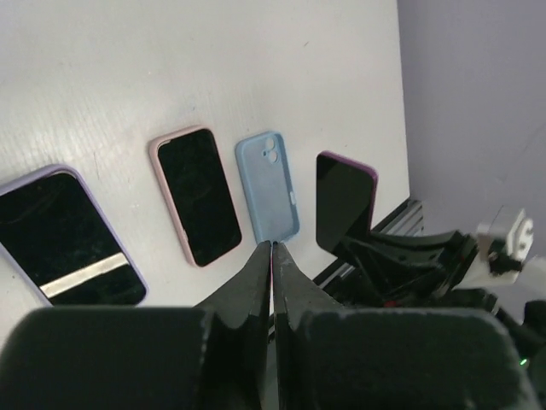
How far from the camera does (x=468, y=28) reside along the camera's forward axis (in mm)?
600

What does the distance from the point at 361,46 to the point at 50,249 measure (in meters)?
0.53

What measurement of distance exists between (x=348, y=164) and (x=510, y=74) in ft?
1.55

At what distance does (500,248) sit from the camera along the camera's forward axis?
0.836 feet

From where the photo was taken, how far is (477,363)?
31mm

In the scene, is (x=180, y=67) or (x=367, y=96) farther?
(x=367, y=96)

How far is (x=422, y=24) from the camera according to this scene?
0.64 meters

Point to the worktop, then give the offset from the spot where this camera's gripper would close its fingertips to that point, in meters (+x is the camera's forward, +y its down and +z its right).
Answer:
(171,68), offset (0.183, -0.158, -0.102)

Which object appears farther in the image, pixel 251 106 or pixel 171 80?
pixel 251 106

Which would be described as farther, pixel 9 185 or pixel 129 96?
pixel 129 96

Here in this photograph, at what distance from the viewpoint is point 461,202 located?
2.432ft

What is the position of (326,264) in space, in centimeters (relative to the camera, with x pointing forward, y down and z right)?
(56.6, 9.1, 8.6)

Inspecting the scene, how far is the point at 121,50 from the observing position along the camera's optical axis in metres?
0.30

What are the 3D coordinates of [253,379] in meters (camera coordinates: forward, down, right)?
(0.063, 0.032, -0.004)

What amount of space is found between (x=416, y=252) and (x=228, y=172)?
8.88 inches

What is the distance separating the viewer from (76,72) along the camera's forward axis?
0.28 meters

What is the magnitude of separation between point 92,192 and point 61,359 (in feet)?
0.99

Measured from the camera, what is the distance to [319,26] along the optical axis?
0.48 metres
